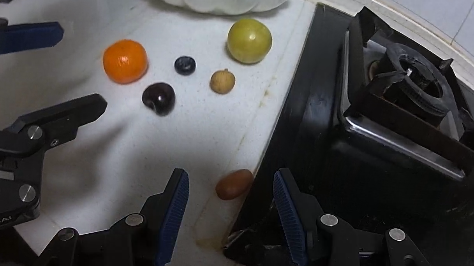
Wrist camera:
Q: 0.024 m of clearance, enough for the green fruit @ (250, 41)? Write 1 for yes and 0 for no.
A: 0
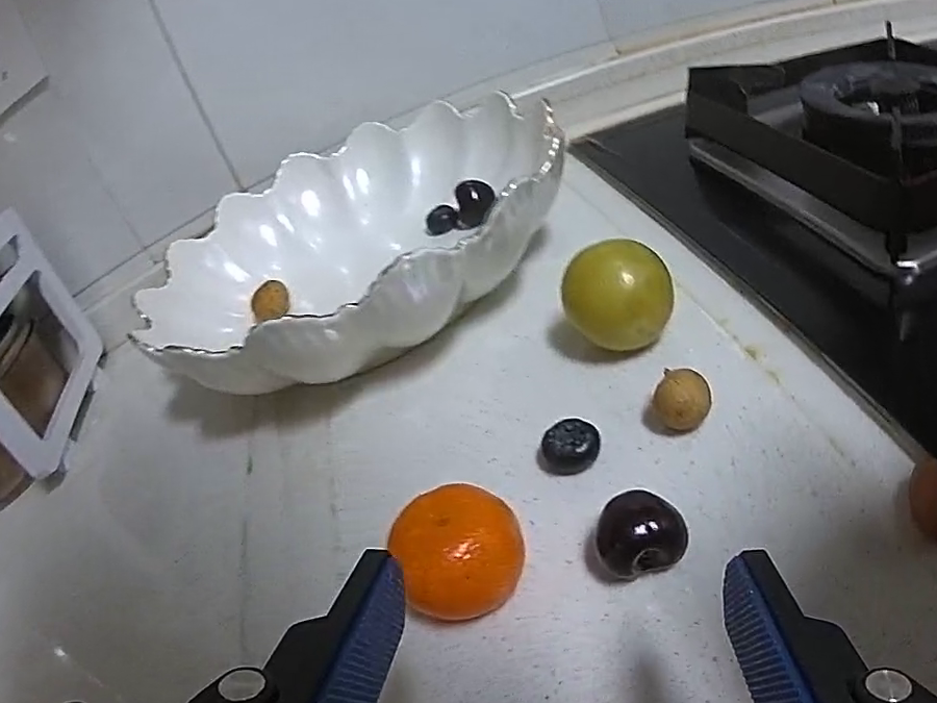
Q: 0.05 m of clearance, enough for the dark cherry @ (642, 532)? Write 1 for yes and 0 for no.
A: 1
